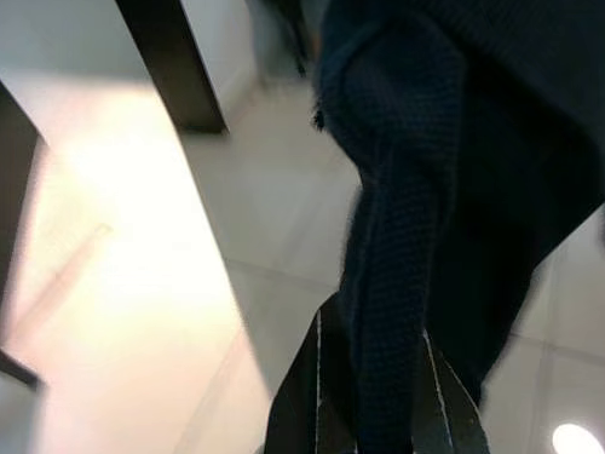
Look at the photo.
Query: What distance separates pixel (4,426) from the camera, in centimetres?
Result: 93.2 cm
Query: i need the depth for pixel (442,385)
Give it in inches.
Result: 2.9 in
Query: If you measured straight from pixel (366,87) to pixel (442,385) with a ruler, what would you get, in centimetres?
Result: 4.6 cm
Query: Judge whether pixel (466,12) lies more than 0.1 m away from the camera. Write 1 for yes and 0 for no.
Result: 0
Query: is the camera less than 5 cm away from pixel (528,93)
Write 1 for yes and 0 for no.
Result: 0
